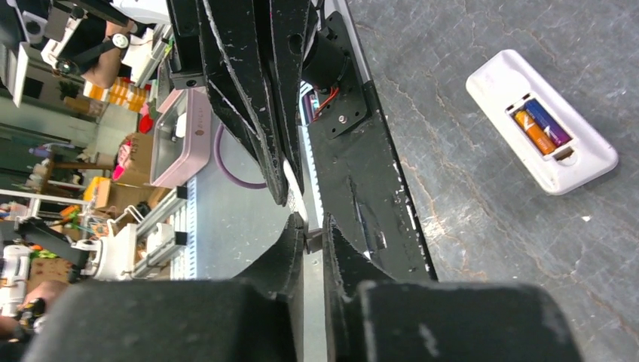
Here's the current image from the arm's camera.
[request] For the log: distance between the surface at (585, 108) and the surface at (83, 142)? No need to be exact. Spell it out.
[reply] nineteen feet
[request] Identify the one closer to the camera: the surface at (374, 194) or the surface at (22, 153).
[reply] the surface at (374, 194)
[request] the surface at (142, 78) or the surface at (83, 142) nearer to camera
[reply] the surface at (142, 78)
[request] How far away from the viewer does the surface at (86, 139) sit? No need to be exact. Spell it out.
[reply] fifteen feet
[request] Which one is more in the foreground, the surface at (585, 108) or the surface at (249, 17)?
[reply] the surface at (249, 17)
[request] How far is the surface at (249, 17) from the surface at (86, 139)? No need to be exact. Spell it out.
[reply] nineteen feet
